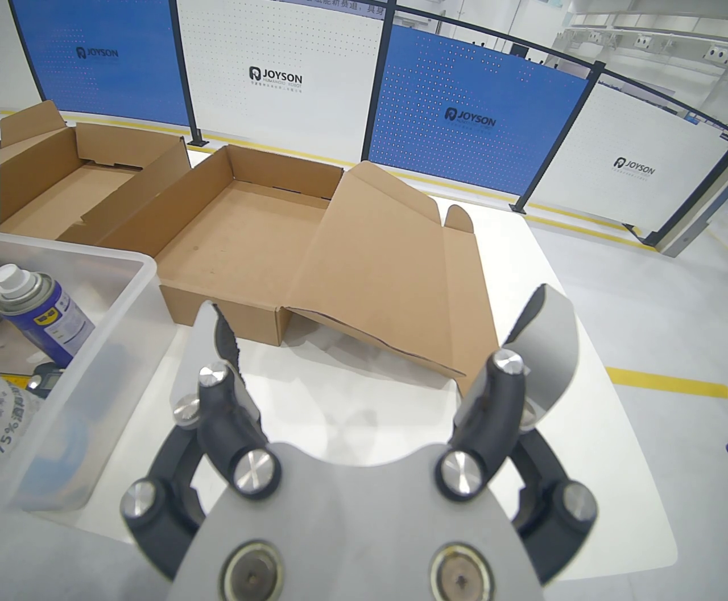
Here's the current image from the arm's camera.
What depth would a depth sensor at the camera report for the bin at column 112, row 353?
0.6 ft
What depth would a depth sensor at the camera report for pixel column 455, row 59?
5.9 ft
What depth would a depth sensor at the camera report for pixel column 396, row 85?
6.4 ft
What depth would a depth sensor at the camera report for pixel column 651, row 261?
7.2 ft
